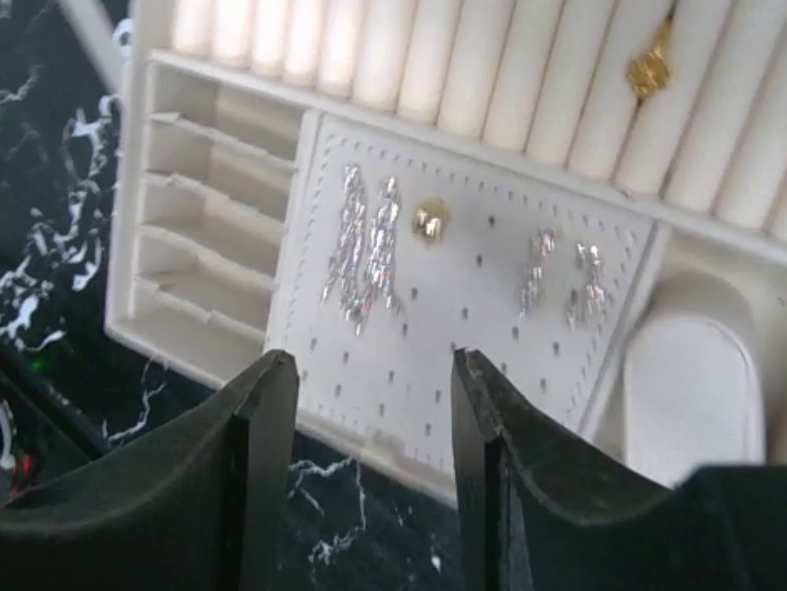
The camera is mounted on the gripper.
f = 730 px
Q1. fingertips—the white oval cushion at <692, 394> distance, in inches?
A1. Approx. 3.5 in

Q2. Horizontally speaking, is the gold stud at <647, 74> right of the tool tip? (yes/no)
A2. Yes

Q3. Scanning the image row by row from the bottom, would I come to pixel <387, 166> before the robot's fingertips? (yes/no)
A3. No

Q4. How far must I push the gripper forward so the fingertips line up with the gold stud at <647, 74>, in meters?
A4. Approx. 0.072 m

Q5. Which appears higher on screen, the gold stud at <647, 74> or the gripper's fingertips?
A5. The gold stud at <647, 74>

